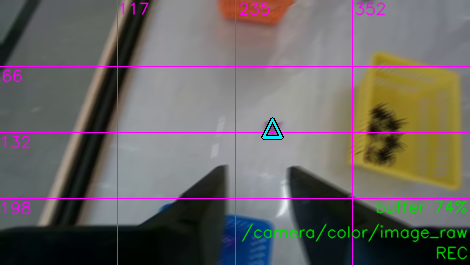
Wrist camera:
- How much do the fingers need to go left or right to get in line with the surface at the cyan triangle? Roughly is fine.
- 4 cm to the right
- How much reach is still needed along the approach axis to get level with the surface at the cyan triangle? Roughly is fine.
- 21 cm
